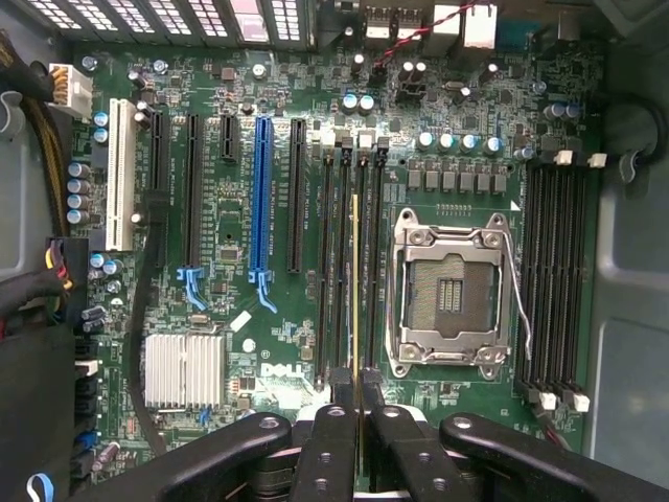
Question: Estimate the distance from the camera to the end latches at (320,384).
Answer: Around 9.8 in

Question: Find the depth of the empty CPU socket at (453,275).
Answer: Around 9.8 in

Question: Tell me the distance between the camera and the point at (244,257).
Answer: Around 9.8 in

Question: Estimate how far from the lens the point at (616,259) is.
Answer: Around 9.6 in

Question: How much distance separates the camera from the point at (289,69)?
Answer: Around 9.7 in

Question: I need the actual distance from the empty CPU socket at (453,275) to the end latches at (320,384), not the on-screen one.
Answer: Around 4.1 in

Question: Camera distance of the point at (427,247)?
Answer: Around 9.7 in

